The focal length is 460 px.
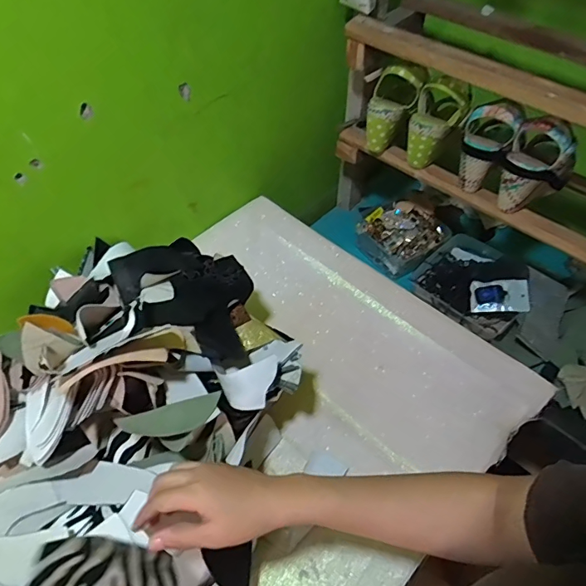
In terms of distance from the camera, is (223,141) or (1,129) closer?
(1,129)

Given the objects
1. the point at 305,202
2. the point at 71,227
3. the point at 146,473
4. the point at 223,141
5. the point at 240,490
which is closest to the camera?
the point at 240,490

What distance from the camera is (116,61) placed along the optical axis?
57.6cm

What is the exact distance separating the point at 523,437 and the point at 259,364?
1.617ft

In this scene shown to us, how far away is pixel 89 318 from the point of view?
1.756 ft

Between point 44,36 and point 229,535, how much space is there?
0.536 metres

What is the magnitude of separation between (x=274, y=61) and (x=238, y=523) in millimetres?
743

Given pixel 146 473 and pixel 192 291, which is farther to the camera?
pixel 192 291

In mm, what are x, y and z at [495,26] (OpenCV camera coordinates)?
(321, -422, 735)

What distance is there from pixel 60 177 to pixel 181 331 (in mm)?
272

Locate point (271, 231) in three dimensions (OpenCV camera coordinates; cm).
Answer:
(-3.9, -11.3, 84.8)

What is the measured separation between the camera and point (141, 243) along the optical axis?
2.442 feet

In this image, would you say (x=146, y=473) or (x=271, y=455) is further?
(x=271, y=455)

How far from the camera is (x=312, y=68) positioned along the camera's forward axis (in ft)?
2.941

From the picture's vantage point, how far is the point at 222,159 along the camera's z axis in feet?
2.686

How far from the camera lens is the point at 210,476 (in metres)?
0.407

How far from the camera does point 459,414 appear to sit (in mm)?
651

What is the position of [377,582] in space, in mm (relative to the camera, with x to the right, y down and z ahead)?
(97, 332, 533)

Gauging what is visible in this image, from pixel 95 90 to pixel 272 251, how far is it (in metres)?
0.371

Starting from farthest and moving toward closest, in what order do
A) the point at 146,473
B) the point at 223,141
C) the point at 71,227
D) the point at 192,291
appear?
the point at 223,141, the point at 71,227, the point at 192,291, the point at 146,473

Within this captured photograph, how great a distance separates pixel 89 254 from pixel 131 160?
0.156 metres

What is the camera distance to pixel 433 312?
760 mm

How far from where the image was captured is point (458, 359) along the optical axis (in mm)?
698
